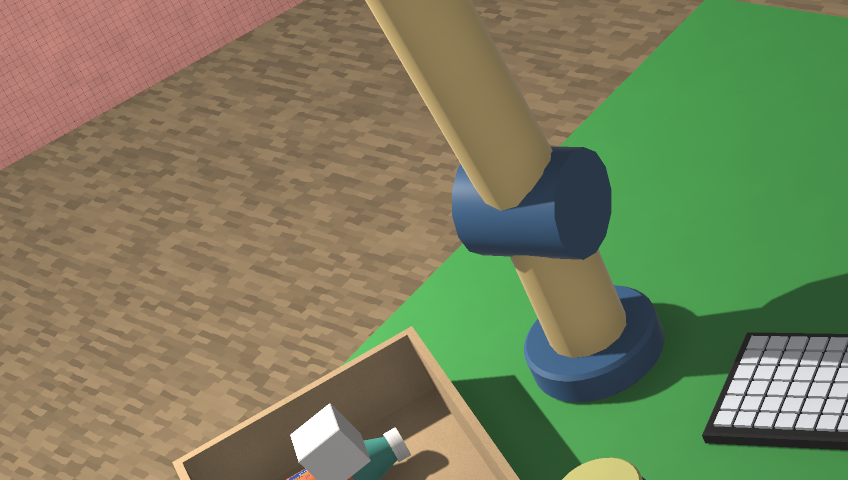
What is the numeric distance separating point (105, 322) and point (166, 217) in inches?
12.28

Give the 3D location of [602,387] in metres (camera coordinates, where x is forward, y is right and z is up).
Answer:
(1.959, 0.163, -0.135)

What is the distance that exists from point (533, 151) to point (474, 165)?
5.3 cm

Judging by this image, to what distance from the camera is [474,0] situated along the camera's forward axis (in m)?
4.58

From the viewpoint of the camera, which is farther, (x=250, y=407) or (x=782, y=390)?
(x=250, y=407)

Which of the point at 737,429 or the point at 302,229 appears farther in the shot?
the point at 302,229

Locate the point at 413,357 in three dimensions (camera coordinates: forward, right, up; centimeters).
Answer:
(204.5, -1.0, -11.2)

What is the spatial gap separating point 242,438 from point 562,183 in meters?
0.41

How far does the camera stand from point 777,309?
197.8cm

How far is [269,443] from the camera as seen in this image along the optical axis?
6.668 ft

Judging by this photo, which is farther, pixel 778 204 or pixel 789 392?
pixel 778 204

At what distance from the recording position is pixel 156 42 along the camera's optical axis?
4.78 metres

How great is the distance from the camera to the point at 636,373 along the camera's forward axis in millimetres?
1963

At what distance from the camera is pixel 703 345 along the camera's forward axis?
77.84 inches

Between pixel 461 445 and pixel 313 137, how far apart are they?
2.44m

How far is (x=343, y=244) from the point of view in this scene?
13.275 ft

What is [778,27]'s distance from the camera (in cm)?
233.5
